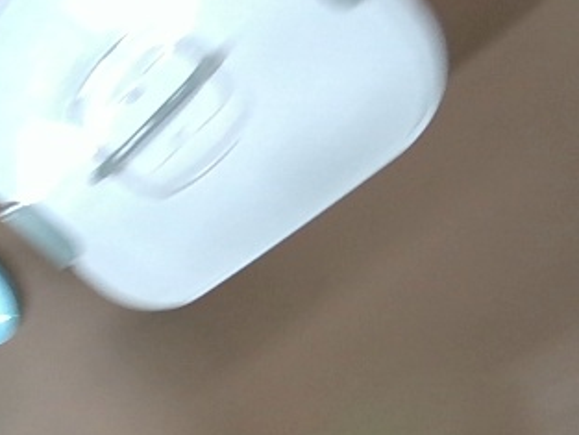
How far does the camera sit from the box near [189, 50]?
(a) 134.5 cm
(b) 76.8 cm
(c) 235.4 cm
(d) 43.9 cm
d

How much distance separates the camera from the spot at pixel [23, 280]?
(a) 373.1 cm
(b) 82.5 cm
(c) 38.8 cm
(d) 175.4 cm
b

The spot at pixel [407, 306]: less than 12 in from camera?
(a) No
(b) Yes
a

